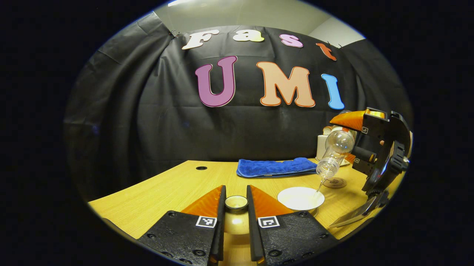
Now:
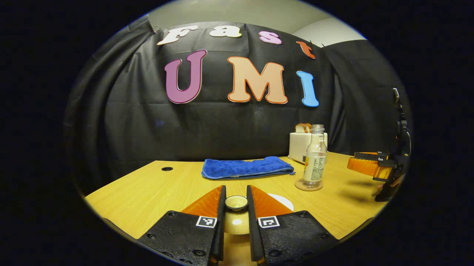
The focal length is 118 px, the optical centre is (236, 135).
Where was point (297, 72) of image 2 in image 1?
[321, 75]
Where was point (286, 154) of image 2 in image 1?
[314, 156]
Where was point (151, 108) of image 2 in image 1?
[185, 111]
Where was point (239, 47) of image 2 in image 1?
[265, 51]
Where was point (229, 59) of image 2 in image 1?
[257, 64]
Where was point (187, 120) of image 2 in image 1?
[221, 123]
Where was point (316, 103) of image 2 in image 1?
[341, 106]
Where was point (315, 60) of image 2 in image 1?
[336, 62]
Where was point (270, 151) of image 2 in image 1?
[300, 152]
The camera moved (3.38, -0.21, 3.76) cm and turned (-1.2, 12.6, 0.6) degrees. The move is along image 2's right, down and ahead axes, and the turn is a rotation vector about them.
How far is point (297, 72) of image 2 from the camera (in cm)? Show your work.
Same point in image 1: (321, 75)
Lens distortion: too large to triangulate
Estimated depth ≈ 60.7 cm
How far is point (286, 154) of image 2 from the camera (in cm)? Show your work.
Same point in image 1: (314, 156)
Lens distortion: too large to triangulate
Estimated depth ≈ 66.1 cm
